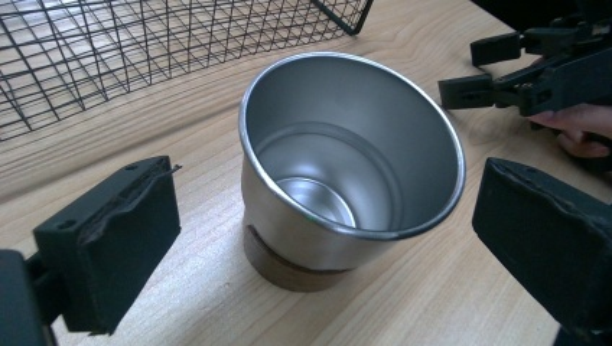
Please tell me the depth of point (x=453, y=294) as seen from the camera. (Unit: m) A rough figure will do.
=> 0.17 metres
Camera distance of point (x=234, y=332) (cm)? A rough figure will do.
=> 14 centimetres
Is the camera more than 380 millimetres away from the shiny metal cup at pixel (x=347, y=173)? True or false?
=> false
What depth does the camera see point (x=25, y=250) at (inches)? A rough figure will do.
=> 5 inches
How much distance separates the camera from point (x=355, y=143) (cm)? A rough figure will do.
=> 16 centimetres
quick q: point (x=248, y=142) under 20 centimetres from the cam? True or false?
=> true
